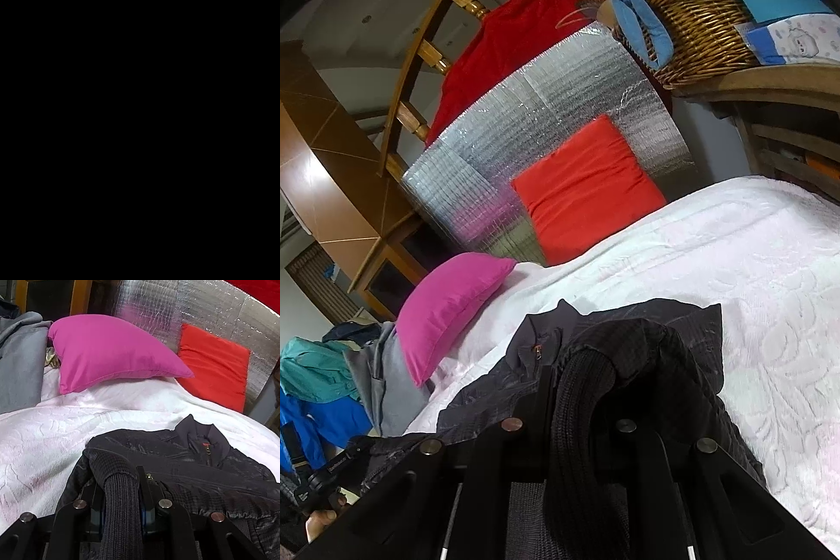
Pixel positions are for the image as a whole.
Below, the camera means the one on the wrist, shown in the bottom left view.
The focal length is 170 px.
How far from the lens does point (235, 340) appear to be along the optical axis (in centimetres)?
76.1

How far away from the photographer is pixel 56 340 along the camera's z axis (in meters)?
0.40

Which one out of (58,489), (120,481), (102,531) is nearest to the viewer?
(102,531)

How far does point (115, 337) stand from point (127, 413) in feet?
0.67

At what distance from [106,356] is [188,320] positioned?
0.63 m

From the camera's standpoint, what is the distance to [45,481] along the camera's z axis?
0.25 metres

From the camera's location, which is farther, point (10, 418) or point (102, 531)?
point (10, 418)

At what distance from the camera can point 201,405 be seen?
1.990 ft

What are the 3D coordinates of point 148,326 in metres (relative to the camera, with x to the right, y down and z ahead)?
(0.058, -0.491, 0.815)

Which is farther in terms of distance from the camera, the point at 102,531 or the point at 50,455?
the point at 50,455

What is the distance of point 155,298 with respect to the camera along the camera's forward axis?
28.06 inches

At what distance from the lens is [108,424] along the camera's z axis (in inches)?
16.26

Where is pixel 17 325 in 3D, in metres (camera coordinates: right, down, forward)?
(-0.367, -0.305, 0.375)

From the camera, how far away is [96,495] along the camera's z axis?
8.2 centimetres

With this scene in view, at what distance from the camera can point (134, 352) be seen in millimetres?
397

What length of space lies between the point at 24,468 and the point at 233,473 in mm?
449

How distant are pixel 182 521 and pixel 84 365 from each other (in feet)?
1.16
